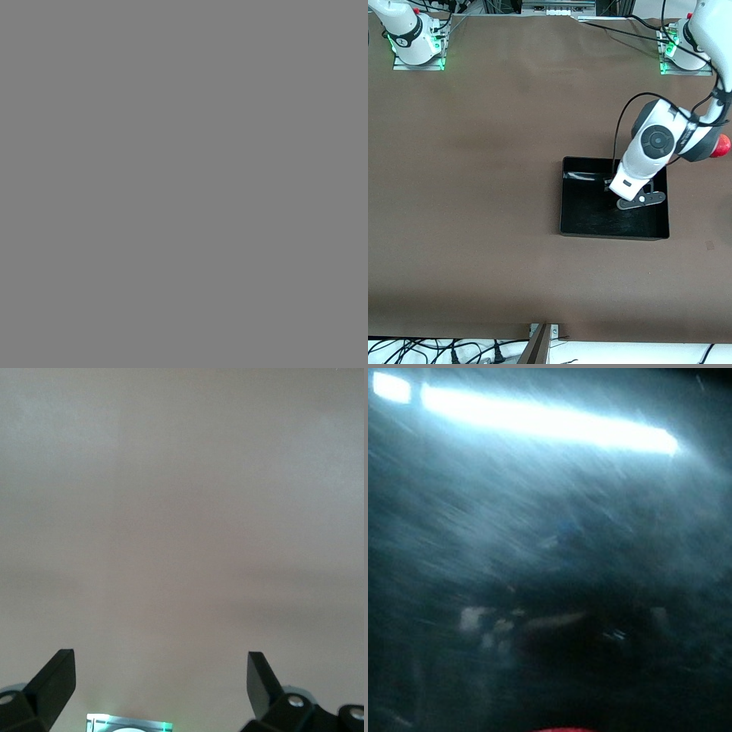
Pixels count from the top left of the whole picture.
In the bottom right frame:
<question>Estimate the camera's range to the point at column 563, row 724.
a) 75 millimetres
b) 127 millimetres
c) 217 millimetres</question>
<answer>c) 217 millimetres</answer>
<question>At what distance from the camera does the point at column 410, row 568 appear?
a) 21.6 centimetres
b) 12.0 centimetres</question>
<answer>a) 21.6 centimetres</answer>
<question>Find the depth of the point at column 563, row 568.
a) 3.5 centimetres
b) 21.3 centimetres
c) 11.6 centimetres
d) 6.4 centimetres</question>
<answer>b) 21.3 centimetres</answer>
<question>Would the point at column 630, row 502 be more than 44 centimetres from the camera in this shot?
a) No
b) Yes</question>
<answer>a) No</answer>
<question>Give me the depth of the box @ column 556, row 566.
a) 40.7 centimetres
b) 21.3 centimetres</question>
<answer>b) 21.3 centimetres</answer>
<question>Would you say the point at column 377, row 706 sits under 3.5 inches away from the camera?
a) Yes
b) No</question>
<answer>b) No</answer>
